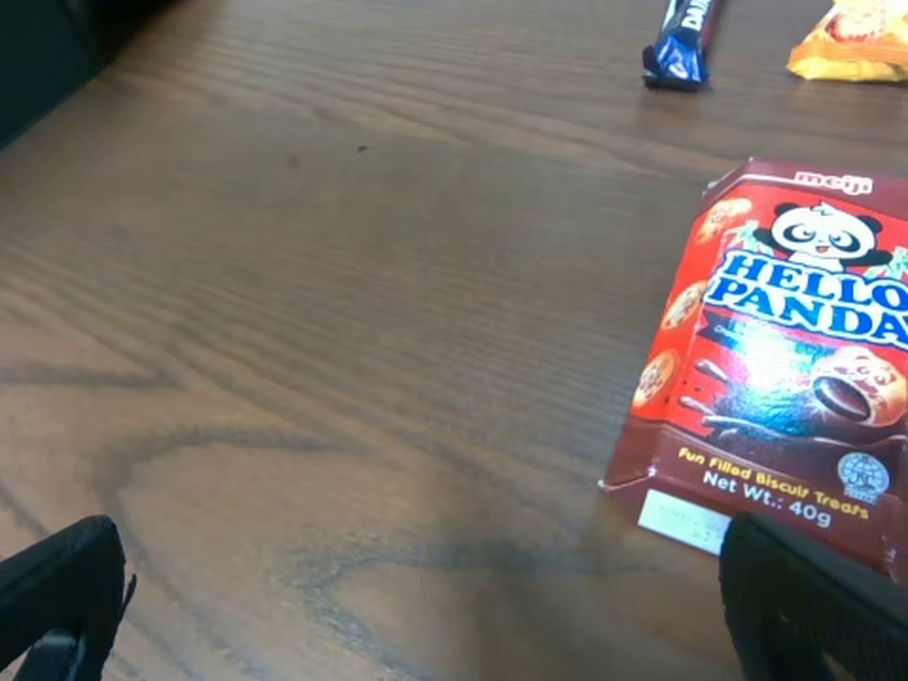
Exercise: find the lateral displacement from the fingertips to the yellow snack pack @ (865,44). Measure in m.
Looks like 0.215 m to the right.
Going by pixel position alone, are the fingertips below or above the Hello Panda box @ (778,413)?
In the frame, the fingertips are below the Hello Panda box @ (778,413).
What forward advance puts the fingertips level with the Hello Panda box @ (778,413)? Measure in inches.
Something like 2.9 in.
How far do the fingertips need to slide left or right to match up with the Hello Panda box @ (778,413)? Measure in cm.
Roughly 10.1 cm to the right.
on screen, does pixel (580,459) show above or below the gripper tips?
Pixel (580,459) appears above the gripper tips in the photo.
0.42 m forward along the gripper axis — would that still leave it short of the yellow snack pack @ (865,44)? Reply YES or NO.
NO
